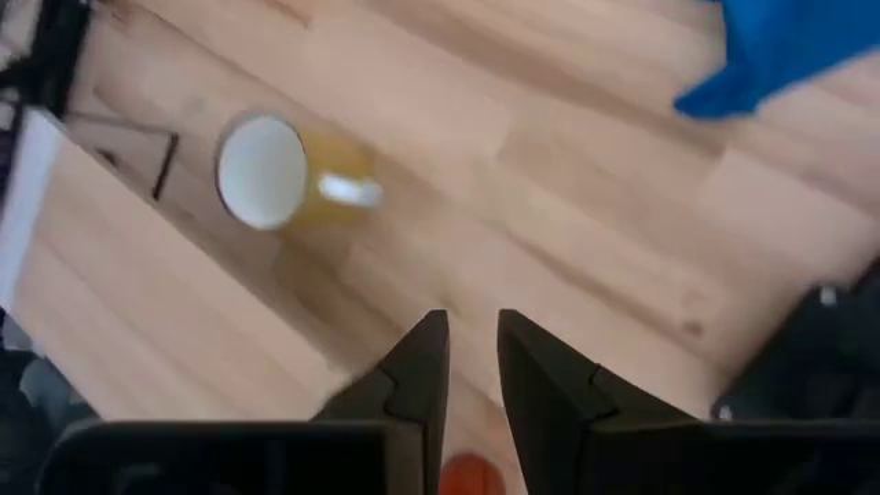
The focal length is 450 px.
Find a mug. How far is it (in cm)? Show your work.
Location: (294, 173)
Endpoints: (299, 131), (299, 224)
Apparent span = 224 - 131 = 93 px
Real span ≈ 7.1 cm
Depth = focal length × real span / apparent span = 450 × 7.1 / 93 = 34.4 cm
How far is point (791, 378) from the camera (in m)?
0.268
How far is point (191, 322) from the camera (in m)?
0.340
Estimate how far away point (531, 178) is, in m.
0.387
